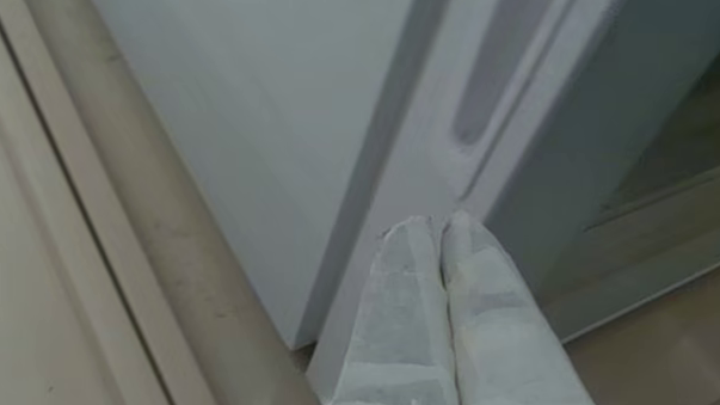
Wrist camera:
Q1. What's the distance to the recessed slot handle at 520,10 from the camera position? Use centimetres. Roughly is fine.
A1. about 17 cm

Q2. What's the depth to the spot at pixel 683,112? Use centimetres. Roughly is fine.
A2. about 23 cm

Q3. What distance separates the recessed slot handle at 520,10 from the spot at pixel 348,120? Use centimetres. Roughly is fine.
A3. about 7 cm

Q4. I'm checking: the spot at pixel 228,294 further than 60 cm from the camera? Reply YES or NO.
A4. NO

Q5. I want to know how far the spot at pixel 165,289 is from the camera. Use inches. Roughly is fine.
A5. about 15 in

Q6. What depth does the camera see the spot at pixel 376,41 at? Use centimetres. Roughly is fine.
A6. about 21 cm

